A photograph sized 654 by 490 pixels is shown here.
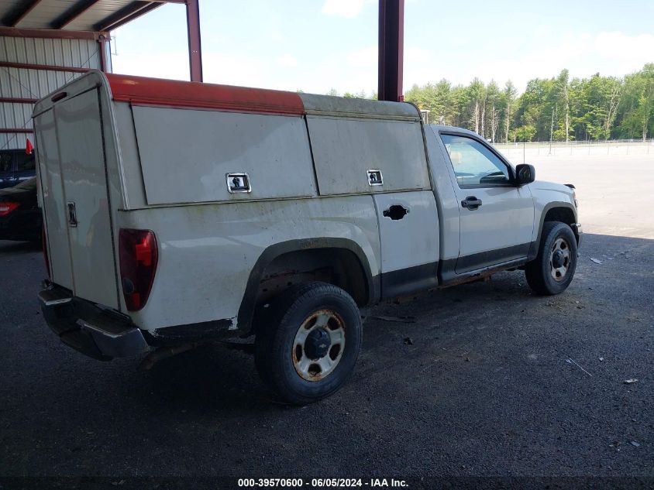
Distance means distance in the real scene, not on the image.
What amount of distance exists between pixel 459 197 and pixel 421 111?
839mm

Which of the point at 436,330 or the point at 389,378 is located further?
the point at 436,330

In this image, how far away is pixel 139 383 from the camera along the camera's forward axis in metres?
4.06

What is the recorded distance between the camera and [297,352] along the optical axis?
361 centimetres

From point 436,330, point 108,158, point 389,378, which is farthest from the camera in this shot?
point 436,330

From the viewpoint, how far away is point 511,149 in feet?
198

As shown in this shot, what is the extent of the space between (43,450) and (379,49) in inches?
352

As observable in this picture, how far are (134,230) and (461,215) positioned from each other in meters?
2.91

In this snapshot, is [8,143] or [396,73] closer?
[396,73]

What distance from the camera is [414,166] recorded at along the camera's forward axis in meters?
4.41

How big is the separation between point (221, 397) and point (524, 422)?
80.9 inches

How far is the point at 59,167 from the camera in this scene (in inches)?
143

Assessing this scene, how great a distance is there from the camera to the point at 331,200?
12.4 feet

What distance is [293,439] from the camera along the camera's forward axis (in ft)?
10.5

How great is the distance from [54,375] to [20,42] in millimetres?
21464

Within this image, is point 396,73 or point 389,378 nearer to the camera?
point 389,378

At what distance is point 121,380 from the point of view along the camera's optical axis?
4120 millimetres

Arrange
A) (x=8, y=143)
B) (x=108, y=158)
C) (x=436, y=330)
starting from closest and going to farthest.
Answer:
(x=108, y=158), (x=436, y=330), (x=8, y=143)

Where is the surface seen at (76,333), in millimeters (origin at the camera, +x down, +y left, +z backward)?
(587, 1665, -3501)

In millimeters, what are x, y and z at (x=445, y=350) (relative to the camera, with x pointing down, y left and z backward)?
(919, -1031, -4602)

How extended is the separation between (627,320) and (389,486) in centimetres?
369

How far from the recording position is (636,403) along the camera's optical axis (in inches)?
139

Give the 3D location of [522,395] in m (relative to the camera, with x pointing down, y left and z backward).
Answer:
(1.06, -1.37, -3.69)
